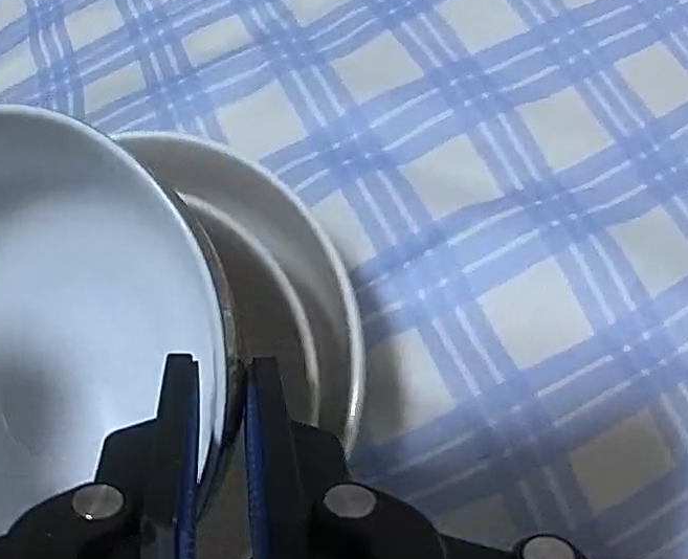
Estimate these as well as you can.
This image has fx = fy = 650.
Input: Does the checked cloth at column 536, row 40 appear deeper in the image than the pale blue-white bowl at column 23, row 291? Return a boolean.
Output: true
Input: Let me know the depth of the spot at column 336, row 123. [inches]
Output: Somewhere near 9.4in.
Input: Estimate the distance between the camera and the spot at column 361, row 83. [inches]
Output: 9.6in.
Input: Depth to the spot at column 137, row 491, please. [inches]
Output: Roughly 3.3in from the viewpoint.
